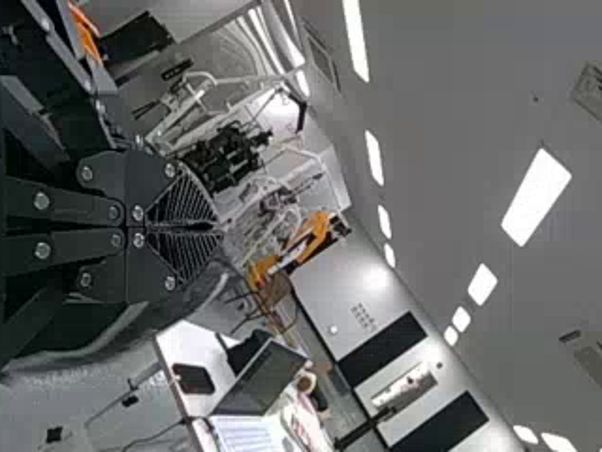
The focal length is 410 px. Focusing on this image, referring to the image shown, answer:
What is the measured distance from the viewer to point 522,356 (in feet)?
16.44

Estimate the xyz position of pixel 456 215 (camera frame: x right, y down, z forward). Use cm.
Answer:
(173.6, -11.7, 440.2)

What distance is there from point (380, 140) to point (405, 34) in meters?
2.03

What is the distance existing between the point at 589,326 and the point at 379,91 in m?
3.06

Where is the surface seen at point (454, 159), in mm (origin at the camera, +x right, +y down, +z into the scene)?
(1440, -629, 3692)

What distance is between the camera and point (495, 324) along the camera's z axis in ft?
17.18

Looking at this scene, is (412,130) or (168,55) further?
(168,55)

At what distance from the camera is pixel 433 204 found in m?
4.84

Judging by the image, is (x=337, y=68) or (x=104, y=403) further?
(x=337, y=68)

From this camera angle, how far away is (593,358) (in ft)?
11.00

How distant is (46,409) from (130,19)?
16.045 feet

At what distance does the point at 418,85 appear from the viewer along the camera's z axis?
11.616ft

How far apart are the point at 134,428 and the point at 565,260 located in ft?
10.10

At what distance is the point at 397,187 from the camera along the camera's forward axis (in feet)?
18.50

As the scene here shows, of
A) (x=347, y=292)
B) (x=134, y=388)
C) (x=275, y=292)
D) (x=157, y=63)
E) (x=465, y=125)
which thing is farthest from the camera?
(x=347, y=292)

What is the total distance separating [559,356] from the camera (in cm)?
400.6

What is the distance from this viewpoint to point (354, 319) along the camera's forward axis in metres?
8.31

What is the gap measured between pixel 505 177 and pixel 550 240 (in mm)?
601

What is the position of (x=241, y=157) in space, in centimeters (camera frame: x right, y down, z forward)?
(-45.5, -54.2, 328.1)

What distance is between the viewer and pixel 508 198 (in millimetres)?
3215

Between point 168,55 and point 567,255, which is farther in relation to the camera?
point 168,55

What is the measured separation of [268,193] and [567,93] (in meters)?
3.41

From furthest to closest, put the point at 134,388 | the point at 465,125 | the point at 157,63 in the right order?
the point at 157,63 → the point at 465,125 → the point at 134,388
